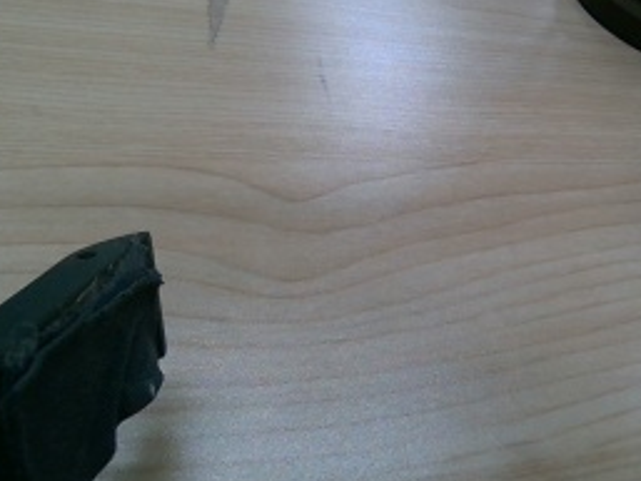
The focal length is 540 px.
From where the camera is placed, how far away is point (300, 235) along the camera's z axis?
13.8 centimetres

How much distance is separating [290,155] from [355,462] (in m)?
0.09

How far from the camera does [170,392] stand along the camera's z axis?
0.11m

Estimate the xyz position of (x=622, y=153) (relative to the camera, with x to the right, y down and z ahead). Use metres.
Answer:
(0.103, -0.030, 0.176)

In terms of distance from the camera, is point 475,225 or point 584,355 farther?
point 475,225

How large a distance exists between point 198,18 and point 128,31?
24 mm

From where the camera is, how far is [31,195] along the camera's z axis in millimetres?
137

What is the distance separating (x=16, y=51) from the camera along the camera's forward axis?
16.8 centimetres

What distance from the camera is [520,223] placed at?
0.493 feet

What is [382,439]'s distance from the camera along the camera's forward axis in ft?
0.36

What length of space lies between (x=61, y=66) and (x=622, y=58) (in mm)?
208

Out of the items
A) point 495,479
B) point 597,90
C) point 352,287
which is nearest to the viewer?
point 495,479

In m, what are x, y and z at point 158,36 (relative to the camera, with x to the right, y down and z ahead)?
(-0.052, -0.066, 0.181)

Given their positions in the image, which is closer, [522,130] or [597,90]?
[522,130]

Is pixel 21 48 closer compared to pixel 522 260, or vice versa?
pixel 522 260

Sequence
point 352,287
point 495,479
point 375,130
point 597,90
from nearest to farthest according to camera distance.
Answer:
point 495,479, point 352,287, point 375,130, point 597,90

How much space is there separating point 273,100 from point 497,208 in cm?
7.5

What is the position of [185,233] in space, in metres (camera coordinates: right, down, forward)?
(-0.032, -0.002, 0.135)

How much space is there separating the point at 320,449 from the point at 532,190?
0.10 m

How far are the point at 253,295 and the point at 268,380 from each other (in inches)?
0.83

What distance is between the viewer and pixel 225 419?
109 mm

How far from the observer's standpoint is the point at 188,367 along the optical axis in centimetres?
11.4

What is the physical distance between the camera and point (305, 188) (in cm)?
14.9
